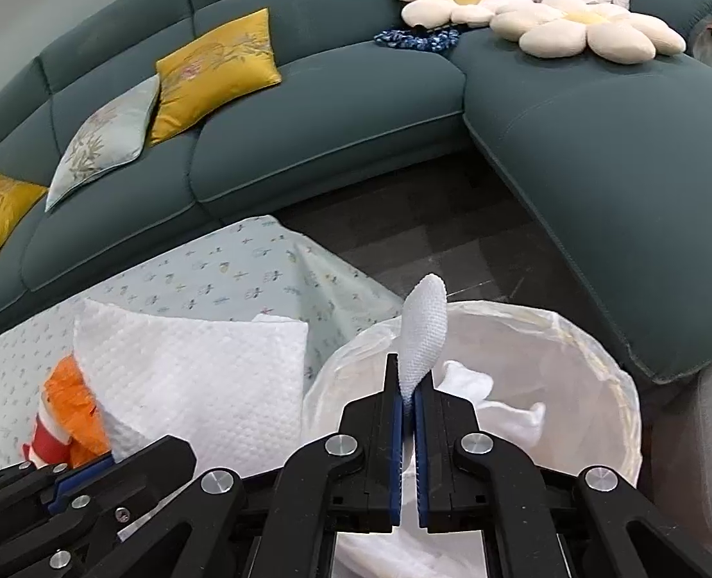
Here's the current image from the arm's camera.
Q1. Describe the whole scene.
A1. A black robot gripper holds a piece of white, textured material above a bin with a pale liner, which already has some white material inside. To the left is a surface with a light patterned cover, with a white textured sheet and something orange on it. A dark green sofa with yellow and pale cushions and flower-shaped pillows stands behind, on a dark floor.

Q2. I'd like the distance from the camera to the spot at (x=183, y=132). (Unit: centimetres)
A2. 100.0 centimetres

Q3. Check whether the spot at (x=269, y=116) lies at a greater depth than the spot at (x=596, y=241).
A3. yes

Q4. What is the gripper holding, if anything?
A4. A piece of white, textured tissue or cloth

Q5. What's the camera's distance to the paper towel strip seen at (x=422, y=331)? (Unit: centimetres)
A5. 10.6 centimetres

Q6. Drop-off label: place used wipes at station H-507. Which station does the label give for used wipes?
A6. The label says used wipes go to station H-507.

